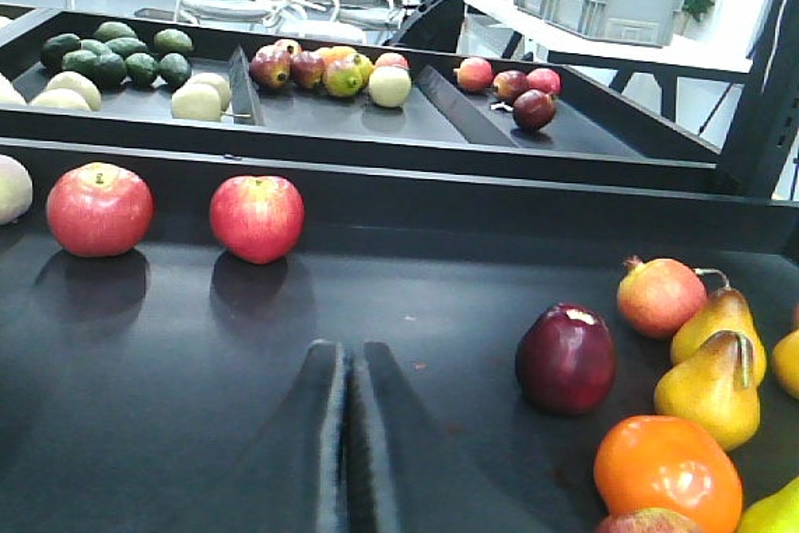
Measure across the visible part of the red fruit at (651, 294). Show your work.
True size ~ 7.5 cm
Opposite edges: (627, 318), (684, 264)
Size in the image = sqrt((684 - 627)**2 + (318 - 264)**2) = 79 px
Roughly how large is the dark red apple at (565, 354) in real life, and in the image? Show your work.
True size ~ 8.5 cm
Opposite edges: (565, 304), (565, 413)
Size in the image = 413 - 304 = 109 px
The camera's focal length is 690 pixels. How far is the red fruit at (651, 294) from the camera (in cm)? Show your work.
Depth = focal length * true size / size in the image = 690 * 7.5 / 79 = 65.5 cm
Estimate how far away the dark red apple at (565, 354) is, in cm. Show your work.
Depth = focal length * true size / size in the image = 690 * 8.5 / 109 = 53.8 cm
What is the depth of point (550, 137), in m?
1.334
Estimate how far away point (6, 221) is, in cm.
73.4
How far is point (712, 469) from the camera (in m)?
0.436
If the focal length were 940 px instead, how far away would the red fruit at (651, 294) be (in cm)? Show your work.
Depth = focal length * true size / size in the image = 940 * 7.5 / 79 = 89.2 cm
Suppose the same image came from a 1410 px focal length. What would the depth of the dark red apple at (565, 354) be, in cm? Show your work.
Depth = focal length * true size / size in the image = 1410 * 8.5 / 109 = 110.0 cm
